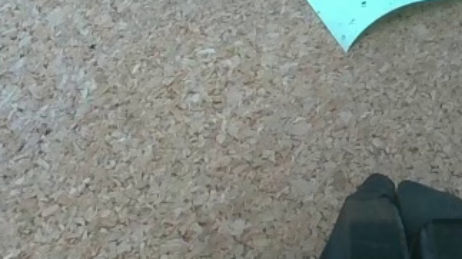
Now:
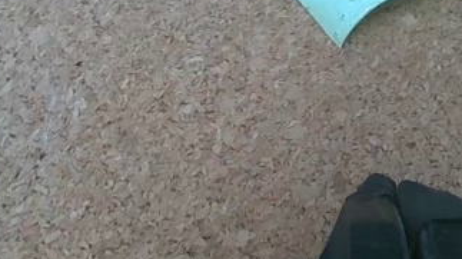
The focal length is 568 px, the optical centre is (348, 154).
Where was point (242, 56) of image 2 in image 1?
[254, 51]
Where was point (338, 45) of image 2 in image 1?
[344, 47]
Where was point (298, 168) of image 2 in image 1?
[299, 163]
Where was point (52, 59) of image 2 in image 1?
[66, 40]
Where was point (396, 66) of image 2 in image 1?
[405, 73]
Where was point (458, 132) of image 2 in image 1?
[461, 141]
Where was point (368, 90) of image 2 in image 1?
[375, 94]
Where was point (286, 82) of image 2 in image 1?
[295, 79]
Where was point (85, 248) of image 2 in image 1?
[81, 224]
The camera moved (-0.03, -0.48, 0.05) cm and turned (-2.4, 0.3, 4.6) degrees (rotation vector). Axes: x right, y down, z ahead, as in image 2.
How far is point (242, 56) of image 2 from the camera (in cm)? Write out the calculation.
Match in image 1: (254, 51)
Lens distortion: small
Without the rotation = (254, 51) rotated by (2.4, -0.3, -4.6) degrees = (241, 34)
Disparity in y = 34 - 56 = -22 px
Pixels from centre = 34 - 154 = -120 px
Depth = (focal length * move down - pixels from centre * move ahead) / disparity = (568 * (-0.48) - (-120) * 0.05) / (-22) = (-272.64 - (-6)) / (-22) = -266.64 / (-22) = 12.1 cm
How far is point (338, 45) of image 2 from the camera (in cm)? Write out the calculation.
Match in image 1: (344, 47)
Lens distortion: small
Without the rotation = (344, 47) rotated by (2.4, -0.3, -4.6) degrees = (331, 23)
Disparity in y = 23 - 45 = -22 px
Pixels from centre = 23 - 154 = -131 px
Depth = (focal length * move down - pixels from centre * move ahead) / disparity = (568 * (-0.48) - (-131) * 0.05) / (-22) = (-272.64 - (-6.55)) / (-22) = -266.09 / (-22) = 12.1 cm
